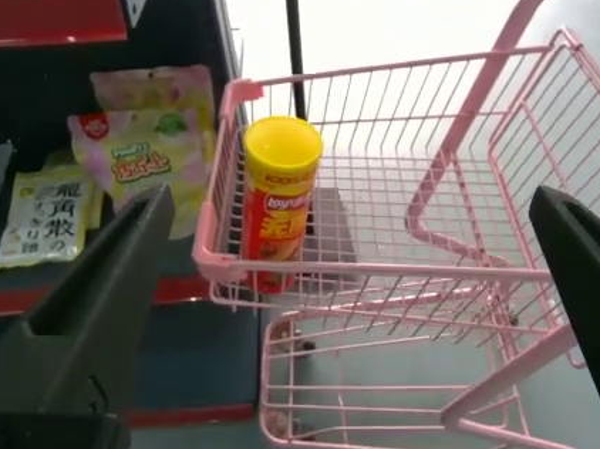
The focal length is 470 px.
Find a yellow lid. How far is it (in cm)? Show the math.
Pixel: (282, 139)
Endpoints: (245, 144), (322, 144)
Apparent size = 322 - 245 = 77 px
Real size: about 6.5 cm
Depth = focal length * real size / apparent size = 470 * 6.5 / 77 = 39.7 cm
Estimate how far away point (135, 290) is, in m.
0.098
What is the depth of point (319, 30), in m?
2.134
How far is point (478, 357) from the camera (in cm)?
109.7
